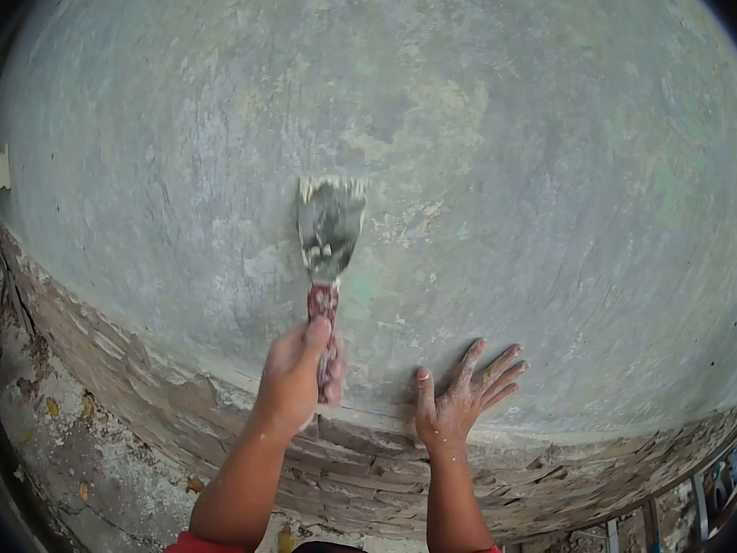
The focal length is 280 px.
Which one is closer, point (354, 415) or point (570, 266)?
point (570, 266)

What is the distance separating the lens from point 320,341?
0.746 ft

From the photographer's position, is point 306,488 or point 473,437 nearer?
point 473,437

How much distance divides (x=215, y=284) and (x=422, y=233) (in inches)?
10.08

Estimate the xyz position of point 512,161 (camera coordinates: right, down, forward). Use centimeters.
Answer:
(12.0, -9.6, 20.1)

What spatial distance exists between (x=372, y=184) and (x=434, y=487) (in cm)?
36.0

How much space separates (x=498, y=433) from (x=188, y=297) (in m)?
0.52

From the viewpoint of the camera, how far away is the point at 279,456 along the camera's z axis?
0.716ft

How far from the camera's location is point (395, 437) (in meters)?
0.37

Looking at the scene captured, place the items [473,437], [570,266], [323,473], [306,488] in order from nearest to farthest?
[570,266] → [473,437] → [323,473] → [306,488]

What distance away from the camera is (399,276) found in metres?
0.27

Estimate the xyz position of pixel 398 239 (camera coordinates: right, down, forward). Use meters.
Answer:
(0.027, -0.034, 0.255)

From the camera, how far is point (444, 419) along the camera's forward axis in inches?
11.24

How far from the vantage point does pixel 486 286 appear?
0.26 m

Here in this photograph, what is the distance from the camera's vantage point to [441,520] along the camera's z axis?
24.9 centimetres

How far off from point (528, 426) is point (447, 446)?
18.3 cm

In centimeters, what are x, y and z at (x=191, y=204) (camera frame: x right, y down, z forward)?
(-20.3, -8.2, 27.1)

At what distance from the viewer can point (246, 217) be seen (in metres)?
0.27

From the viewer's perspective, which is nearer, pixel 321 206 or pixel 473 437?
pixel 321 206

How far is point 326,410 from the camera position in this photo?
0.37 m

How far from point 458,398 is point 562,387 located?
0.17 metres

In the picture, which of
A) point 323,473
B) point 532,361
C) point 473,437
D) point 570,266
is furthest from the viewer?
point 323,473

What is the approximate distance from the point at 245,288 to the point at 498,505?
853 mm
